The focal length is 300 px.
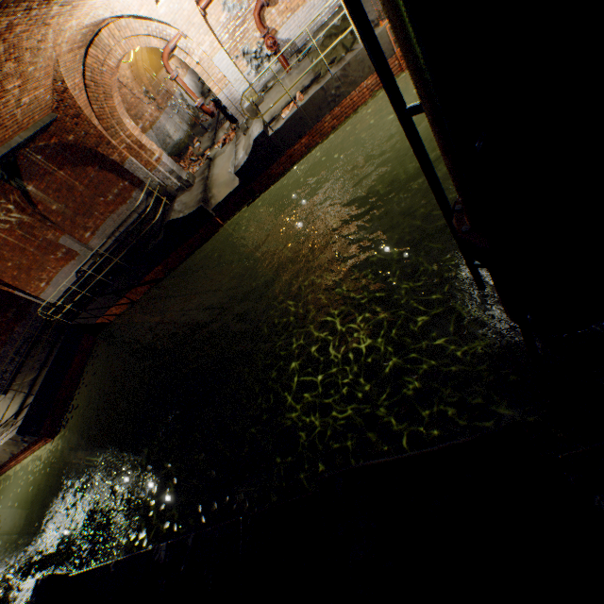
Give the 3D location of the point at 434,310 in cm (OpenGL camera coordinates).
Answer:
(395, -24, -901)

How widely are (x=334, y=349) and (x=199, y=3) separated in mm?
11224

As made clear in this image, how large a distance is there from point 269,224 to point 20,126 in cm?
739

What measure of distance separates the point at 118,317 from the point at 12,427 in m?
5.33

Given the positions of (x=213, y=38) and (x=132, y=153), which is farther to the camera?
(x=132, y=153)

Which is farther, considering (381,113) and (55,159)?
(55,159)

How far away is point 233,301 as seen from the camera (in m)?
14.4

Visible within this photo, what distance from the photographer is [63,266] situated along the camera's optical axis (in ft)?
47.3

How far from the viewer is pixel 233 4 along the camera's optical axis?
8.88 meters

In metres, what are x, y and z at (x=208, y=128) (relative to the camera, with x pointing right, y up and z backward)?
(-5.41, 9.98, -17.41)

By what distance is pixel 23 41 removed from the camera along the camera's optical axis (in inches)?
218

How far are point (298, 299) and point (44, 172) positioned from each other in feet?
35.3

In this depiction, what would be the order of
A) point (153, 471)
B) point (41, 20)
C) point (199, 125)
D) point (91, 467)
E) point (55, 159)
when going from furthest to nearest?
point (199, 125)
point (91, 467)
point (153, 471)
point (55, 159)
point (41, 20)

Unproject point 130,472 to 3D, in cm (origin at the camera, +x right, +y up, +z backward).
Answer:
(-757, -753, -1334)

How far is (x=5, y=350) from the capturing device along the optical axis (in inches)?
527

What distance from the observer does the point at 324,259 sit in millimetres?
12438

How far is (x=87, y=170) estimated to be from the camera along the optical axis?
11547mm

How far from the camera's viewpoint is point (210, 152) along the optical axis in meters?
14.7

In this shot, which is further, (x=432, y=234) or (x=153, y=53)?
(x=153, y=53)

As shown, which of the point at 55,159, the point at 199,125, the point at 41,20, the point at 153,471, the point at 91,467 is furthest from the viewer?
the point at 199,125

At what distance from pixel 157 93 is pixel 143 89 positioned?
969 millimetres

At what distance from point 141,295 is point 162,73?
46.5 feet

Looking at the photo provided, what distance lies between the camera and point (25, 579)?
14.8 m
